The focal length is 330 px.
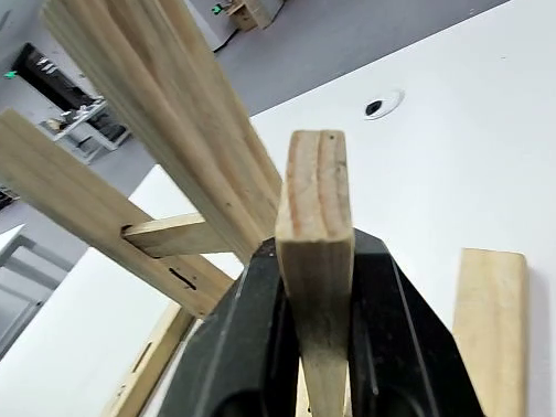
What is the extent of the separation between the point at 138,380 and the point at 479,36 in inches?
20.55

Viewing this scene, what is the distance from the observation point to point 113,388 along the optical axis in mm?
405

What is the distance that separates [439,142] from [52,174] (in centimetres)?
30.8

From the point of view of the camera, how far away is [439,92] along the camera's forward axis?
0.36 meters

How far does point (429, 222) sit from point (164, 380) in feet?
0.98

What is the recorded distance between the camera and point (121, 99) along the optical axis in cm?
10.1

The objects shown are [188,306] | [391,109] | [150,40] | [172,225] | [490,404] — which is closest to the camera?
[150,40]

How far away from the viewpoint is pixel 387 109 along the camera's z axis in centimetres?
39.9

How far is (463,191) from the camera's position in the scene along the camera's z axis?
0.26 meters

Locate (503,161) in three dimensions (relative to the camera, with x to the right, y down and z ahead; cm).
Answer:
(18.0, -3.8, 25.1)

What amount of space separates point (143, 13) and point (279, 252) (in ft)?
0.26

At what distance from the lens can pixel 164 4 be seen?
10.2cm

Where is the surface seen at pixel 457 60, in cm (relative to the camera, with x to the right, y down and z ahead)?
(20.7, -17.2, 37.3)

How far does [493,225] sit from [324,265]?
0.717 feet

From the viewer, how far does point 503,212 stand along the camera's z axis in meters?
0.23

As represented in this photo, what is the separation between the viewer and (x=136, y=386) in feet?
1.11

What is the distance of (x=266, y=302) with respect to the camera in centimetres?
6.5

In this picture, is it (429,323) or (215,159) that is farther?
(215,159)

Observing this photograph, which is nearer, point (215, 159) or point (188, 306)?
point (215, 159)

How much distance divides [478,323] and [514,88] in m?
0.24

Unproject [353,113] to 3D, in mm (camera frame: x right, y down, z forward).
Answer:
(103, -129, 448)

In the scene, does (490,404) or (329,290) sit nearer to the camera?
(329,290)

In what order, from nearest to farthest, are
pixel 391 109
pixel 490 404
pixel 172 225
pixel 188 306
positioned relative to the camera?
1. pixel 490 404
2. pixel 172 225
3. pixel 188 306
4. pixel 391 109
